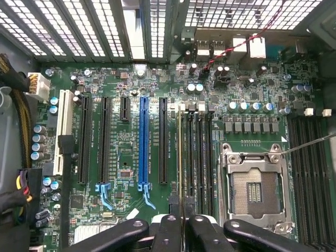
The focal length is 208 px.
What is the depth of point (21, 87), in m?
0.173
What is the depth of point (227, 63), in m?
0.239
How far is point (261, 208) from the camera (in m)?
0.212
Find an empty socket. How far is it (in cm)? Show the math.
Pixel: (252, 191)
Endpoints: (230, 189), (289, 187)
Size in the image = sqrt((289 - 230)^2 + (189 - 187)^2) = 59 px
Physical size ≈ 6.5 cm
Distance from the camera = focal length * physical size / size in the image = 208 * 6.5 / 59 = 22.9 cm
